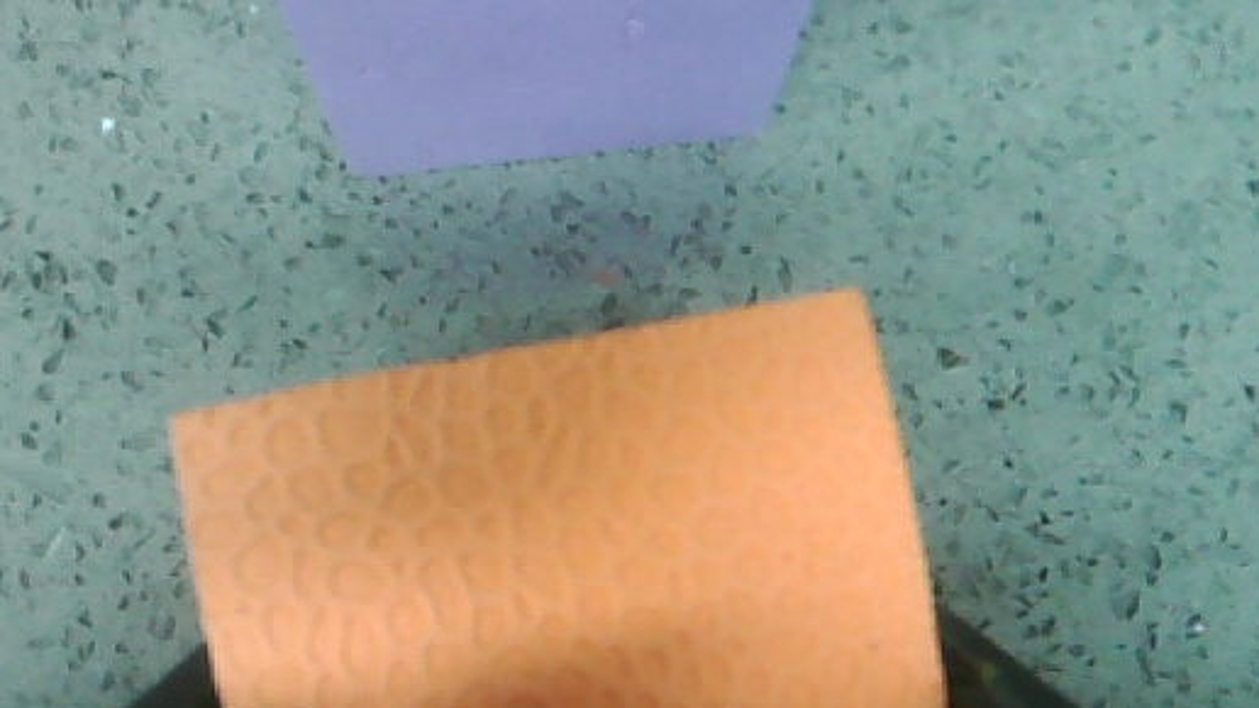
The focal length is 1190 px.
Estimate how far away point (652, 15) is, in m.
0.138
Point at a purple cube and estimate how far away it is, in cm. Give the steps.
Pixel: (479, 23)
Edge pixels: (294, 28), (799, 28)
Size in pixels = 799 − 294 = 505 px
Real size ≈ 5.9 cm
Distance from the camera = focal length × real size ÷ size in pixels = 1190 × 5.9 ÷ 505 = 13.9 cm
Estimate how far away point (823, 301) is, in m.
0.101
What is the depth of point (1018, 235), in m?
0.171
